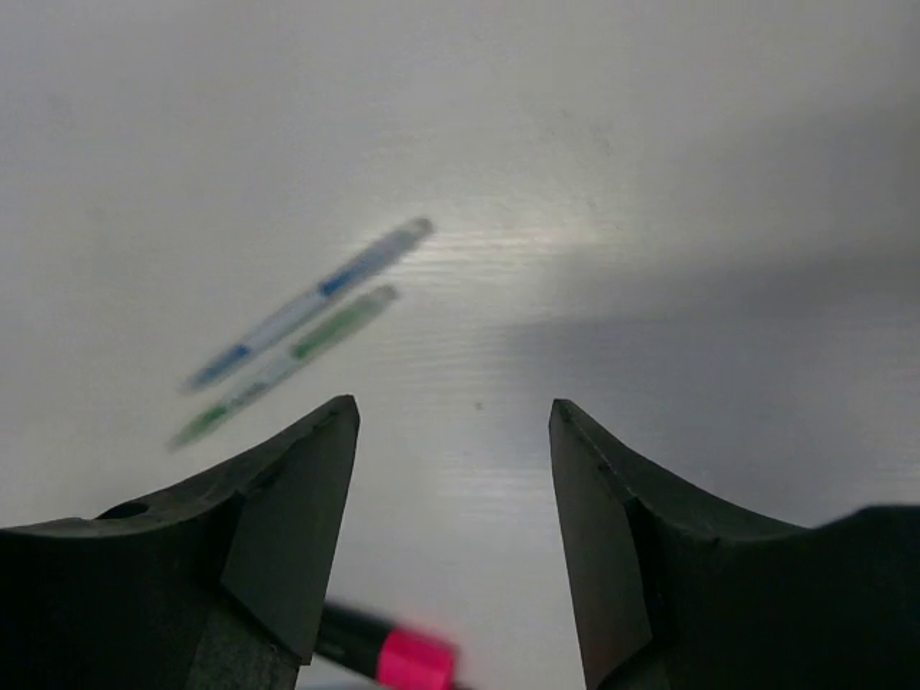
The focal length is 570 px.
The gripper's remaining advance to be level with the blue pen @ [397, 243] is 10 cm.
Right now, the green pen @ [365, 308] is 11 cm from the gripper tips.
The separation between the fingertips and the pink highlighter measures 17 cm.
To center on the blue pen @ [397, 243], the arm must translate left.
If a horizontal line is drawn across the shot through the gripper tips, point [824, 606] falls below it.
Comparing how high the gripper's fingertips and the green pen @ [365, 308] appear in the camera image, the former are lower.
